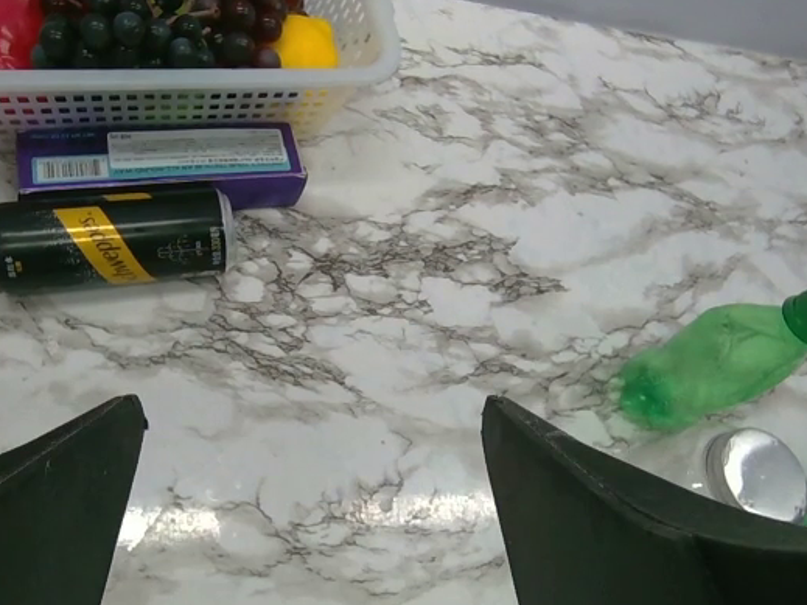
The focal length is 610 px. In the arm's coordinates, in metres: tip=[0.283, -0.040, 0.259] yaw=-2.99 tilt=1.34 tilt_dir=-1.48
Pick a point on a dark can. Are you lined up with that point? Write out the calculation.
Dark can: at (84, 240)
Going straight down, the gripper lands at: (236, 540)
Error right in the picture: about -0.104 m
Error up in the picture: about 0.160 m
Picture right, in the arm's axes = (cos(yaw), sin(yaw)) = (cos(-2.99), sin(-2.99)) = (-0.989, -0.151)
Picture up, in the arm's axes = (-sin(yaw), cos(yaw)) = (0.151, -0.989)
Move = error right * picture right + error up * picture up = -0.104 * (-0.989, -0.151) + 0.160 * (0.151, -0.989) = (0.127, -0.143) m
Target = tip + move = (0.283, -0.040) + (0.127, -0.143) = (0.410, -0.183) m
Distance to move = sqrt(0.127^2 + (-0.143)^2) = 0.191 m
Lined up (within 0.02 m)? 0.191 >= 0.02, so no
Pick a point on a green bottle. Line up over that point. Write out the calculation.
Green bottle: at (737, 350)
Going straight down, the gripper lands at: (236, 540)
Error right in the picture: about 0.281 m
Error up in the picture: about 0.099 m
Picture right, in the arm's axes = (cos(yaw), sin(yaw)) = (cos(-2.99), sin(-2.99)) = (-0.989, -0.151)
Picture up, in the arm's axes = (-sin(yaw), cos(yaw)) = (0.151, -0.989)
Move = error right * picture right + error up * picture up = 0.281 * (-0.989, -0.151) + 0.099 * (0.151, -0.989) = (-0.263, -0.140) m
Target = tip + move = (0.283, -0.040) + (-0.263, -0.140) = (0.020, -0.180) m
Distance to move = sqrt((-0.263)^2 + (-0.140)^2) = 0.298 m
Lined up already (within 0.02 m)? 0.298 >= 0.02, so no
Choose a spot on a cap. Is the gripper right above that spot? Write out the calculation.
Cap: at (758, 478)
Going straight down, the gripper lands at: (236, 540)
Error right in the picture: about 0.252 m
Error up in the picture: about 0.019 m
Picture right, in the arm's axes = (cos(yaw), sin(yaw)) = (cos(-2.99), sin(-2.99)) = (-0.989, -0.151)
Picture up, in the arm's axes = (-sin(yaw), cos(yaw)) = (0.151, -0.989)
Move = error right * picture right + error up * picture up = 0.252 * (-0.989, -0.151) + 0.019 * (0.151, -0.989) = (-0.246, -0.057) m
Target = tip + move = (0.283, -0.040) + (-0.246, -0.057) = (0.037, -0.097) m
Distance to move = sqrt((-0.246)^2 + (-0.057)^2) = 0.253 m
Lined up (within 0.02 m)? 0.253 >= 0.02, so no
